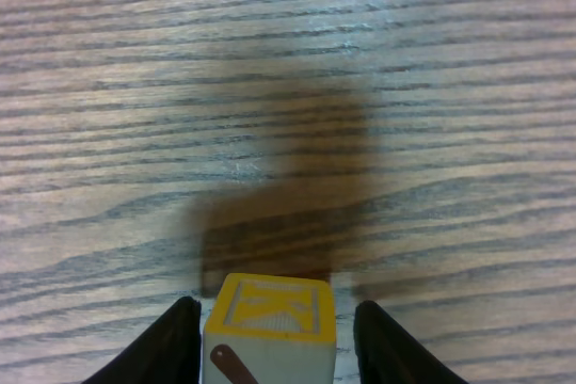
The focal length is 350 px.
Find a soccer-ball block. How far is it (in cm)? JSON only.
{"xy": [271, 324], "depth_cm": 8.0}
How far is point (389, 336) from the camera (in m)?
0.07
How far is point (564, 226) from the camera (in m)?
0.10
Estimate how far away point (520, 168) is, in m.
0.10
